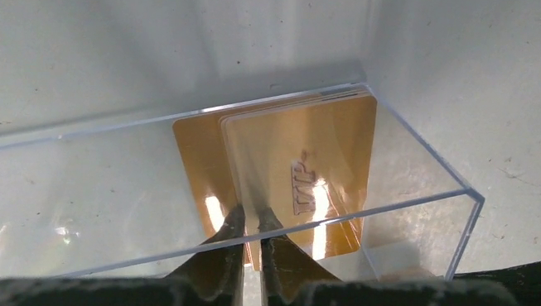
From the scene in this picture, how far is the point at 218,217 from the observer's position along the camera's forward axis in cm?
15.3

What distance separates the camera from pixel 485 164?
6.67 inches

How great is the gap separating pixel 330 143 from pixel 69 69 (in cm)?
9.3

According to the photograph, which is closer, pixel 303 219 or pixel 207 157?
pixel 207 157

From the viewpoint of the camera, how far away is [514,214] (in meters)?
0.198

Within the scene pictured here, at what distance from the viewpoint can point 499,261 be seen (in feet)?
0.741

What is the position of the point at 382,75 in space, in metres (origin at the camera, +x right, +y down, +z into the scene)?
(0.040, -0.028, 0.131)

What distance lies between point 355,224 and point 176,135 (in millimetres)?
99

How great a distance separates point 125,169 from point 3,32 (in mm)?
57

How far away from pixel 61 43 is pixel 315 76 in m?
0.081

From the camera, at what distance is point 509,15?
0.127 meters

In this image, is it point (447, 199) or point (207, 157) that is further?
point (447, 199)

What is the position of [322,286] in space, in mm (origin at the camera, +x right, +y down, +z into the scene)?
(5, 13, 33)

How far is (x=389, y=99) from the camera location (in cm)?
13.8

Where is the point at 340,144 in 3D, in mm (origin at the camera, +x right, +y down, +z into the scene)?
(27, -3, 141)

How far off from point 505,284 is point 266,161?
0.087 m

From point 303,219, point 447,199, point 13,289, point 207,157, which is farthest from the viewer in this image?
point 447,199

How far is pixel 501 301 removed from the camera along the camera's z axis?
0.033 meters

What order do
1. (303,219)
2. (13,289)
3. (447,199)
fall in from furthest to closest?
(447,199)
(303,219)
(13,289)

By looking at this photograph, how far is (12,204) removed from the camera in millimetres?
134

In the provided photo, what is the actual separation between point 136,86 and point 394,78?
9.1cm

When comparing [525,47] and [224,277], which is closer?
[224,277]

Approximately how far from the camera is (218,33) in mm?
112
